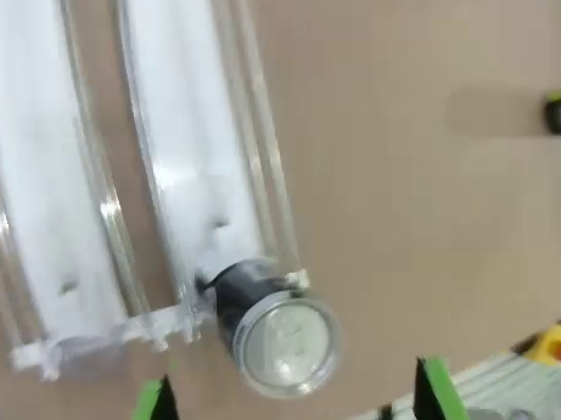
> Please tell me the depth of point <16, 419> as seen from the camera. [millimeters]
296 mm
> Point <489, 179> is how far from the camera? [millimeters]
437 mm
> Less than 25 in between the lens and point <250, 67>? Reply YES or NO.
YES
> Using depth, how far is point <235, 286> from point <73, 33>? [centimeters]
22.4 cm
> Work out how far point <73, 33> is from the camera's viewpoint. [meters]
0.288 m
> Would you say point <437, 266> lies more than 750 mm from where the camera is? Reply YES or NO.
NO
